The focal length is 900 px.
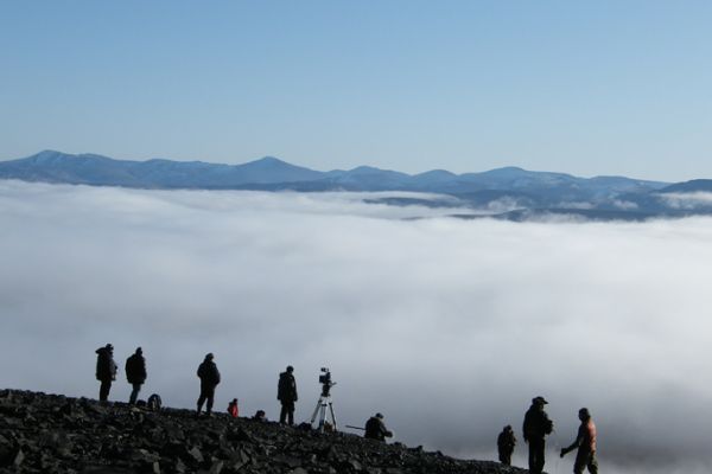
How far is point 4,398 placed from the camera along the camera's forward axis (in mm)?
18391

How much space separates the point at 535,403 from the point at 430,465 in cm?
268

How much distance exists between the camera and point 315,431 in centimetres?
2105

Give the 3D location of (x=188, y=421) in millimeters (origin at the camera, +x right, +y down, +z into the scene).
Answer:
(-3614, 3971, 19469)

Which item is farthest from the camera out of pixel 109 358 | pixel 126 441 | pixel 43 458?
pixel 109 358

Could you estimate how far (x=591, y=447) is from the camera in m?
16.3

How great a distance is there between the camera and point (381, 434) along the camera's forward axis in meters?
23.1

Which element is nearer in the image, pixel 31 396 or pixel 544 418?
pixel 544 418

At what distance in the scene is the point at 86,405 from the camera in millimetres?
18984

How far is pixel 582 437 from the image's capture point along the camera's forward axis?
16094 mm

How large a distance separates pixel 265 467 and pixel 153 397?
8317 millimetres

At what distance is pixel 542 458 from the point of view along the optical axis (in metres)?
17.2

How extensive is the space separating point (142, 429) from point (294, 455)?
2.82 metres

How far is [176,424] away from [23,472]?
607 centimetres

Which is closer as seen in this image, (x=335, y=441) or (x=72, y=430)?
(x=72, y=430)

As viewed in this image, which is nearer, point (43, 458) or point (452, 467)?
point (43, 458)

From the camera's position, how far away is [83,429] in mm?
16312

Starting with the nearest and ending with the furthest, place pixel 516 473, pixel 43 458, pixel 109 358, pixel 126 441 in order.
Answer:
pixel 43 458, pixel 126 441, pixel 516 473, pixel 109 358

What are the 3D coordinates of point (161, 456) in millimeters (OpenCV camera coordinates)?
(-3008, 3412, 14023)

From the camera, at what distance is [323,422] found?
73.3 ft

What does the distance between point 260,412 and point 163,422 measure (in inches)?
236

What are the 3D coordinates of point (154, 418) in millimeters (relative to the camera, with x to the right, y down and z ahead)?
(-4065, 3681, 18281)

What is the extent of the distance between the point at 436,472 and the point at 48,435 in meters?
7.05
